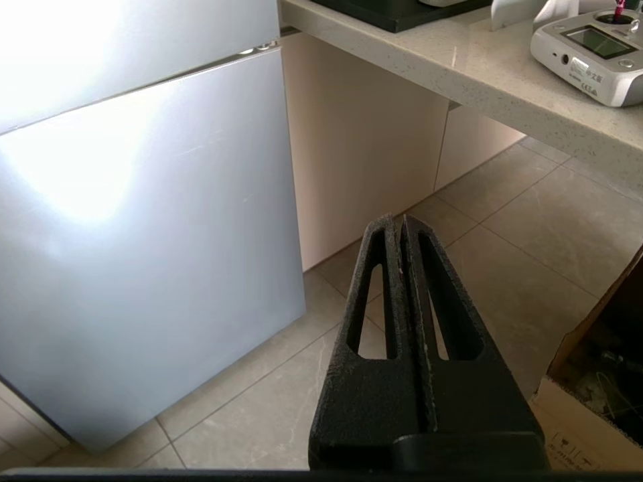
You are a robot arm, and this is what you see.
how far away is the point at column 264, row 341 from the tiled floor at column 534, row 261
Tell me briefly.
Answer: Close to 92.9 cm.
Tell me the distance from the viewpoint to the tiled floor at column 534, row 261. Tell me briefly.
Answer: Somewhere near 142.7 cm.
Distance, the point at column 33, row 63 to the point at column 510, row 221? Tell me briefly.
Answer: Around 145.1 cm, point to point.
So how far away from us is the point at column 264, row 341 in this picture? Tell me briefly.
Answer: I'd estimate 123.5 cm.
distance the point at column 499, row 309 and the point at column 118, row 141
Tell me briefly.
Answer: ~111.0 cm
Along the viewing direction, how far away is the point at column 510, row 221? Tell me briefly.
Answer: 155.7 cm.
